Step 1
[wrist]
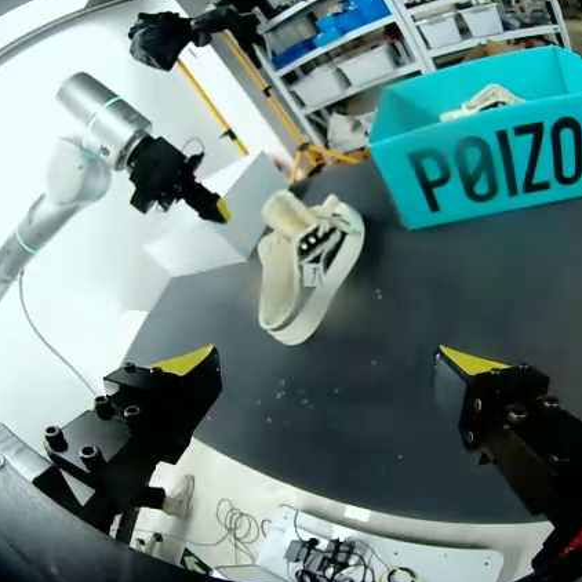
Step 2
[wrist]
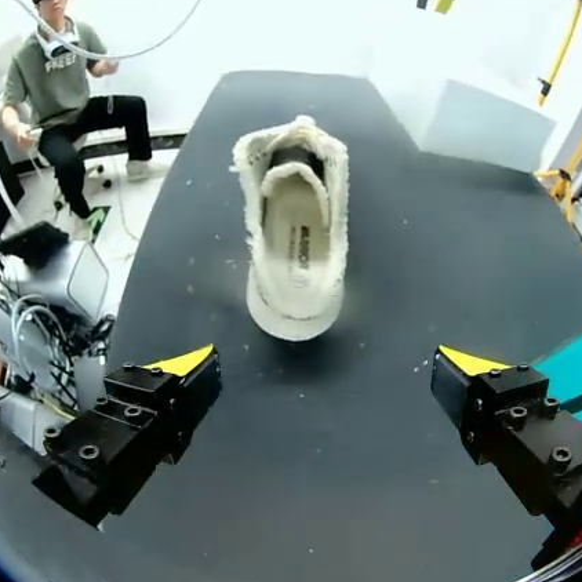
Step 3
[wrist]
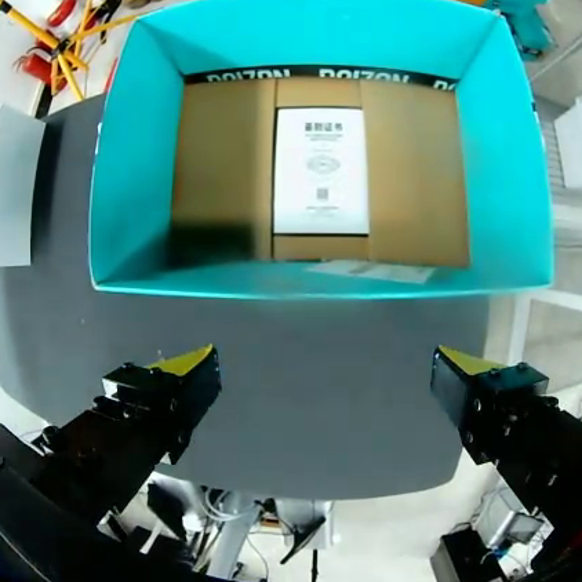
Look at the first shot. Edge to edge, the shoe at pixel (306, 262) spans 0.134 metres.
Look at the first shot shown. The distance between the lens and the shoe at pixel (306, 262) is 0.412 metres.
